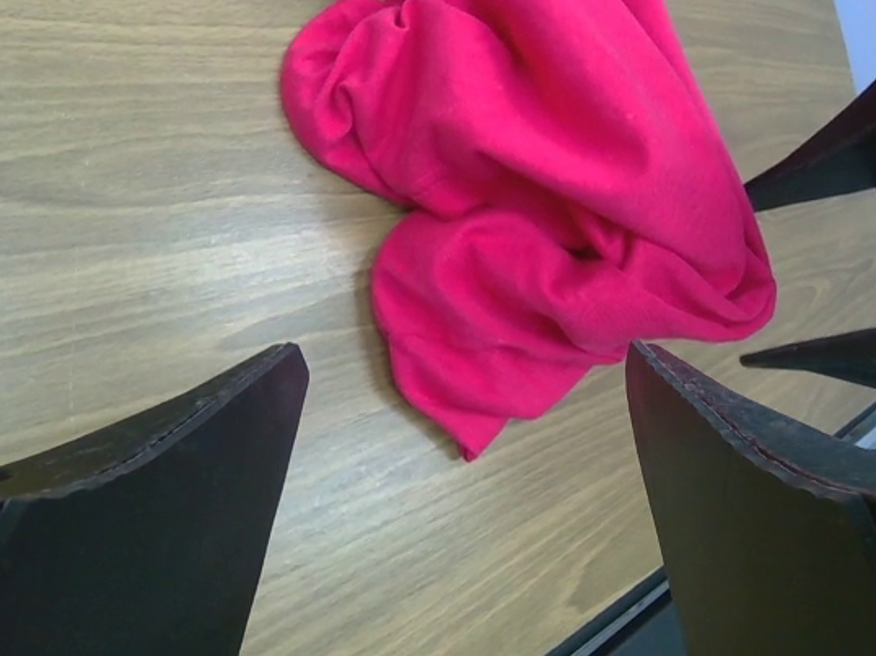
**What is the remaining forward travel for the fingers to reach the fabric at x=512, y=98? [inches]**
5.2 in

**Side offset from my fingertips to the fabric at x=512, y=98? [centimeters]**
Right 1.5 cm

